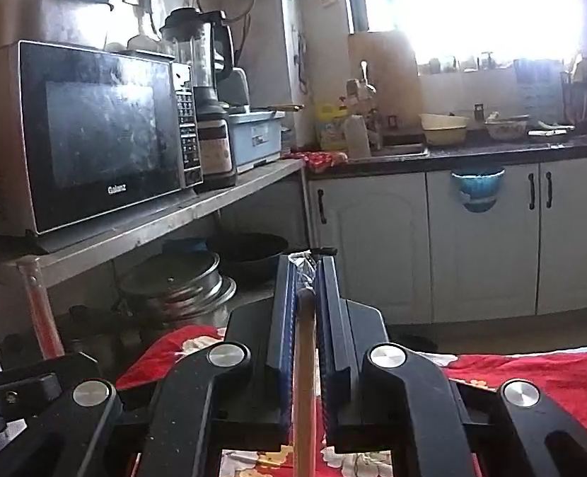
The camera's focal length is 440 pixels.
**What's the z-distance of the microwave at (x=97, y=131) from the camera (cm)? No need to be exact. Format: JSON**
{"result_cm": 60}

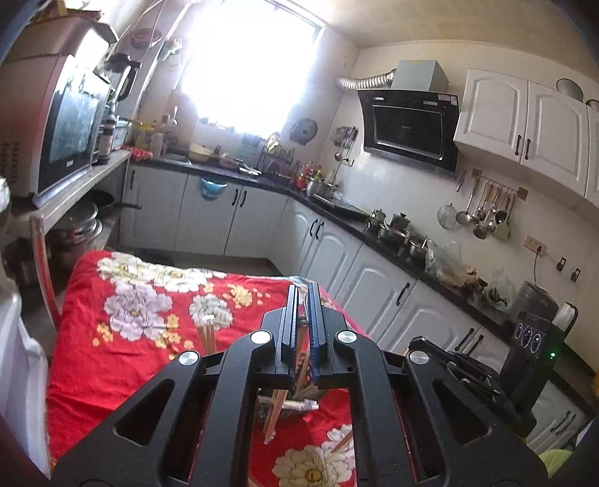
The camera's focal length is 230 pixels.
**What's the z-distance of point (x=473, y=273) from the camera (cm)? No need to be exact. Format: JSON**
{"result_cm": 92}

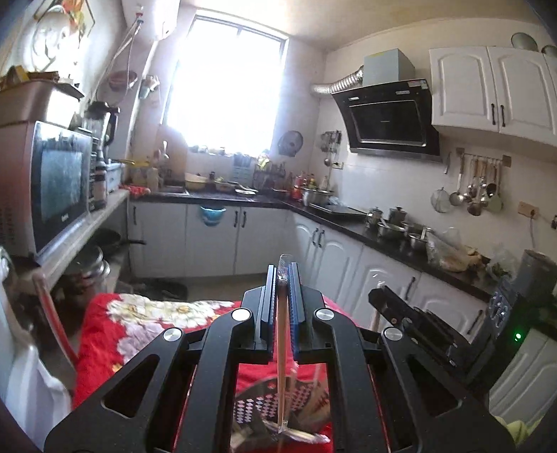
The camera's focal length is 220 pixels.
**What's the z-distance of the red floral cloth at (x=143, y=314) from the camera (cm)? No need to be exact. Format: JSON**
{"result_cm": 47}

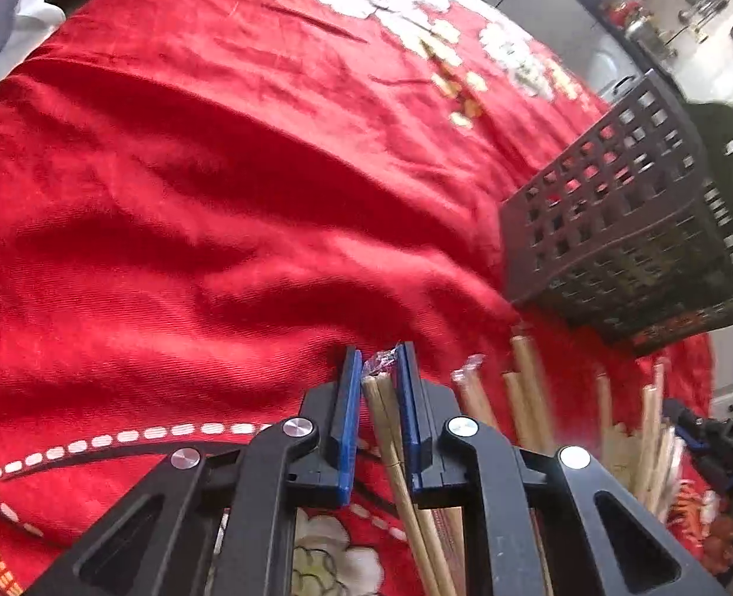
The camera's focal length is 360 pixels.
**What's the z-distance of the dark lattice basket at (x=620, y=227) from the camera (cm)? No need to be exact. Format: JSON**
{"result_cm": 12}

